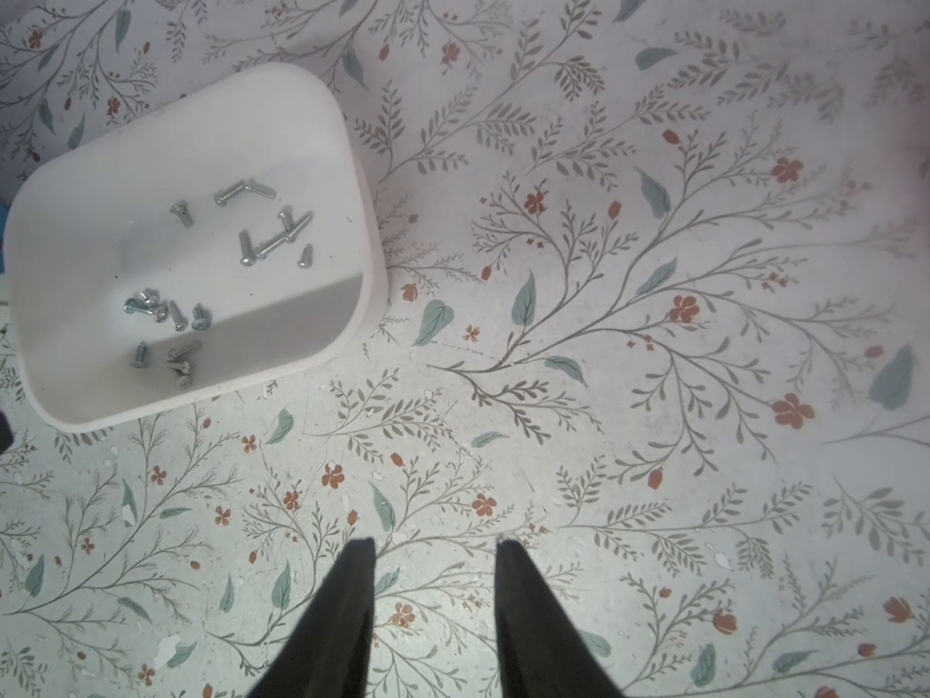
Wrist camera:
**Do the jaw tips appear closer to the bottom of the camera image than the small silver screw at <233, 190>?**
Yes.

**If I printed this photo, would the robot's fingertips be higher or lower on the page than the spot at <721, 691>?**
Higher.

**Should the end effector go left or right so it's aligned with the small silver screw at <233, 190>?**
Left.

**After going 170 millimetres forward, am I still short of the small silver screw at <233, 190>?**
Yes.

